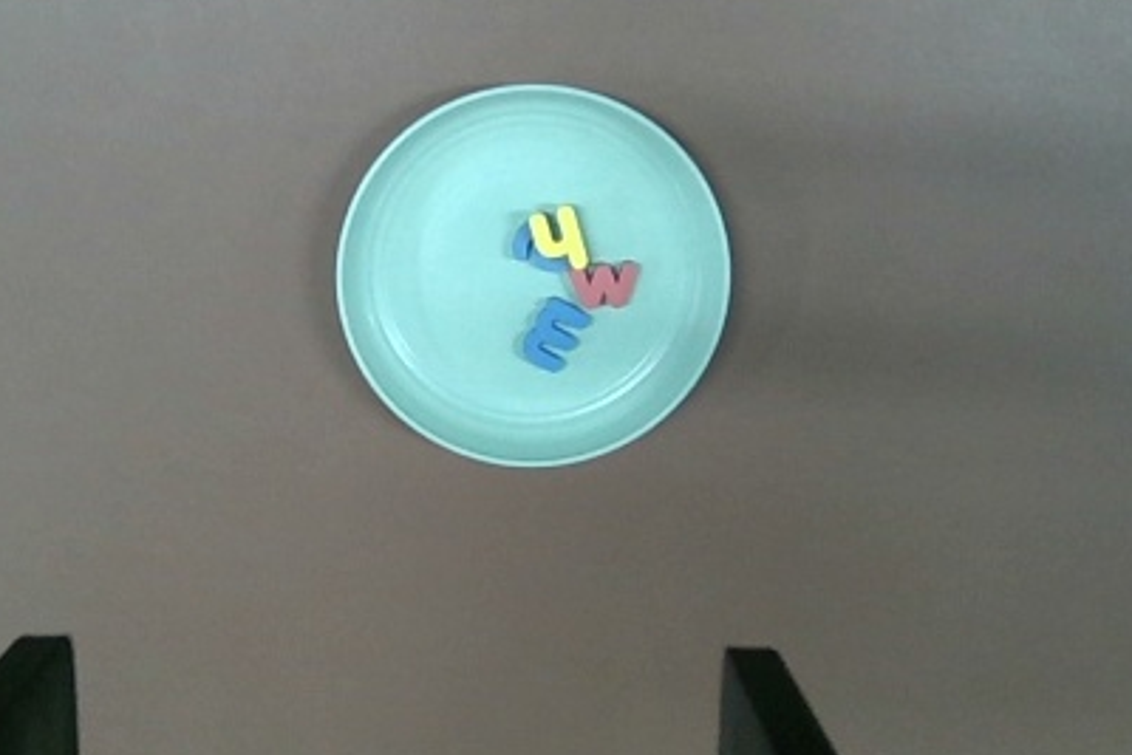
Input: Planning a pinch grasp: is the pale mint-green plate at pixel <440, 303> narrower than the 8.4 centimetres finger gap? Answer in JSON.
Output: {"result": false}
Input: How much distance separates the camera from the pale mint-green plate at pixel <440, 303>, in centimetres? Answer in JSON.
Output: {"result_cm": 58.3}
